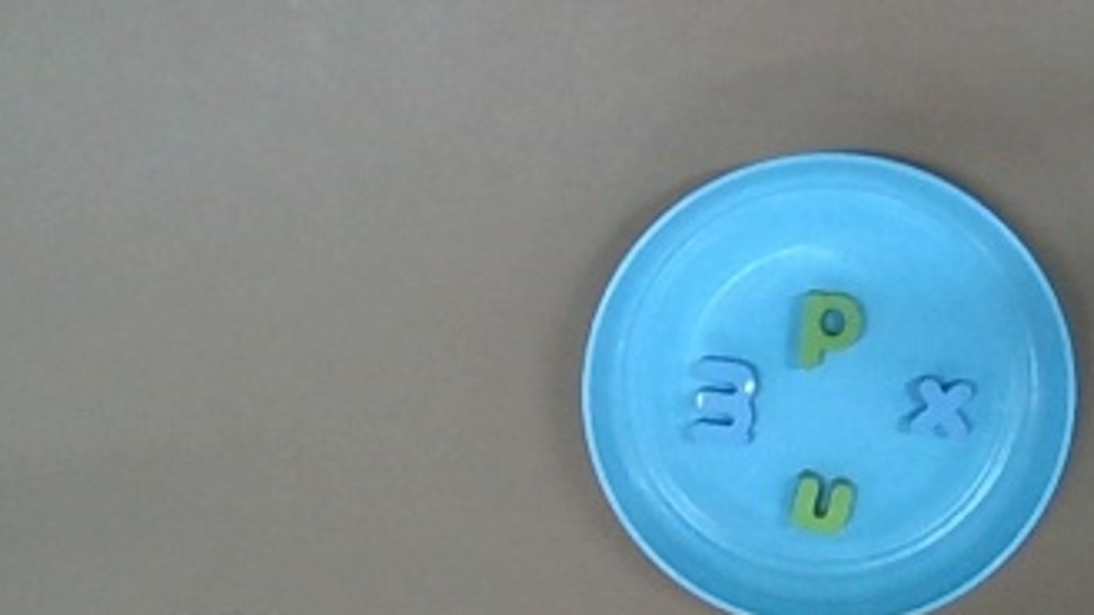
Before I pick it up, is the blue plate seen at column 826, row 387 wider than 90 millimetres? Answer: yes
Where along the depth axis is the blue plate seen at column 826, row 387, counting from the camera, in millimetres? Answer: ~546 millimetres
